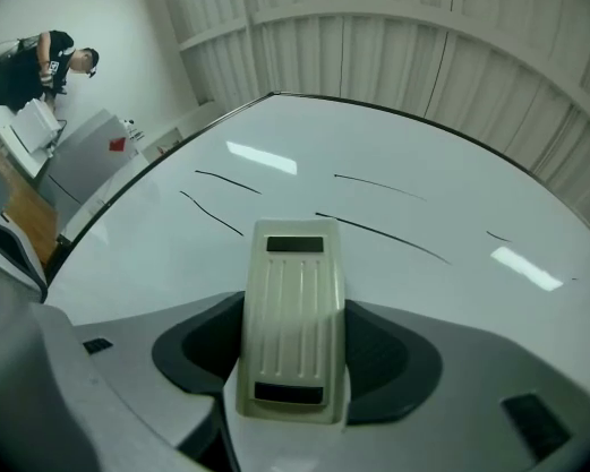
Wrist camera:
Input: What's the camera's distance to the cream eraser located at (293, 306)? Reply in plain English.
Output: It's 9.5 cm away.
Input: Pixel (377, 341) vs pixel (280, 280): is the first one nearer the camera?
Output: Yes
Input: For this image, is the camera closer to pixel (344, 361) or not, when compared with pixel (242, 92)?
Output: Yes
Input: What's the distance from my viewpoint to pixel (327, 353)? Reply in plain English.
Output: Depth: 8.7 cm.
Input: how far between pixel (280, 280) and the cream eraser located at (293, 306)
Reply in plain English.
Output: approx 1.7 cm
Input: Compute the depth of pixel (330, 251) in camera coordinates. Reply in plain English.
Output: Estimated at 10.3 cm.
Input: Give me the depth of pixel (248, 351). Reply in plain English.
Output: 9.0 cm.
